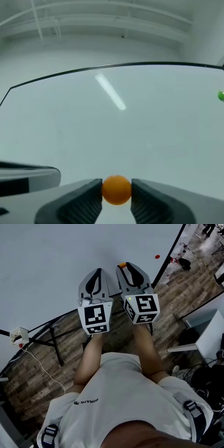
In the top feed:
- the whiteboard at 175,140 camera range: 0.2 m
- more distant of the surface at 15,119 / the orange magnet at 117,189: the surface at 15,119
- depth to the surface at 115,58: 1.5 m
